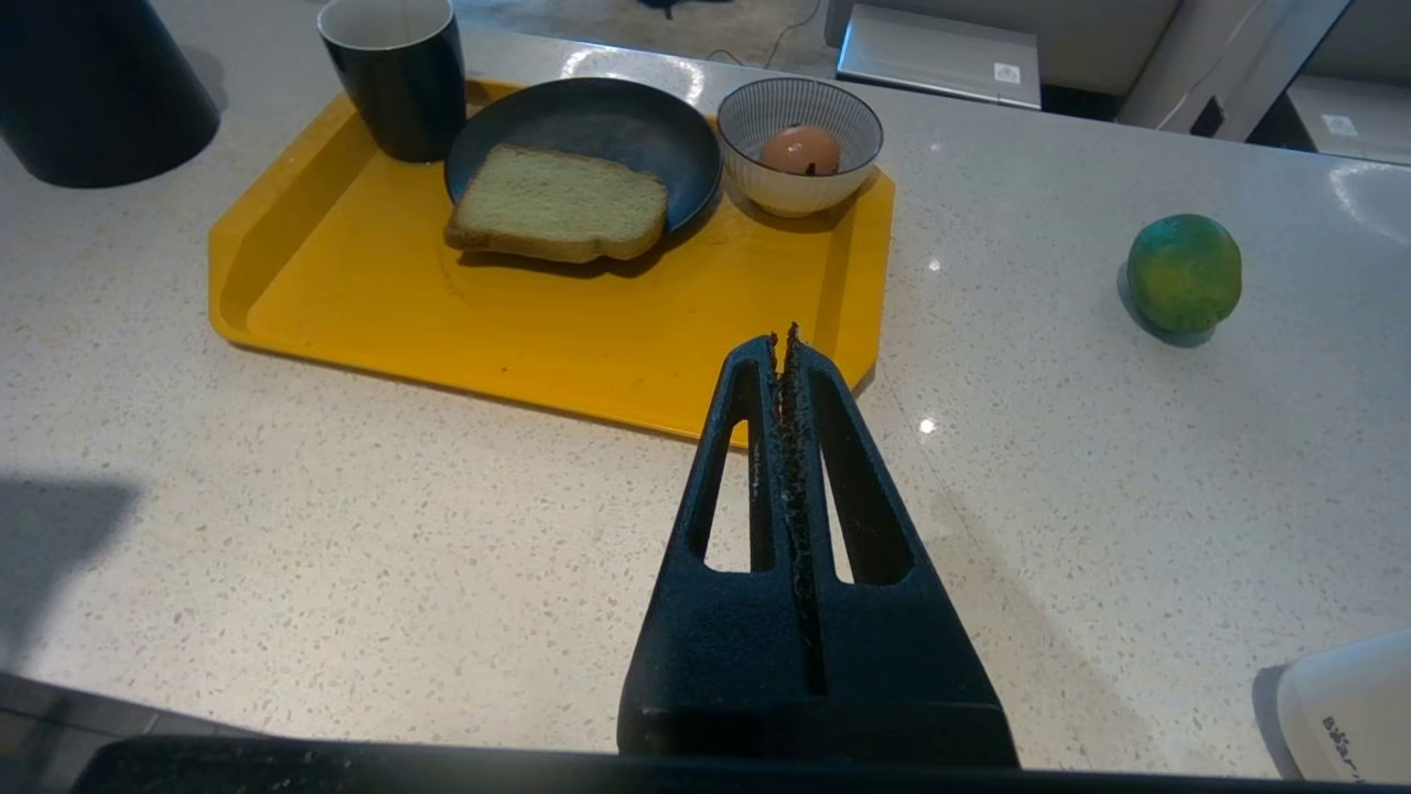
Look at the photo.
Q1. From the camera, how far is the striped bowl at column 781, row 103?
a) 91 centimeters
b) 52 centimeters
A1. b

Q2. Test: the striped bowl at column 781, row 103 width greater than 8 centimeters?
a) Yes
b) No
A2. a

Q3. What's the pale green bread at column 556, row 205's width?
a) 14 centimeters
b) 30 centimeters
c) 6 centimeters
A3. a

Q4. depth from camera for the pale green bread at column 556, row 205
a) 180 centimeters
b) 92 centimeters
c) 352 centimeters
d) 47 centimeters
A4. d

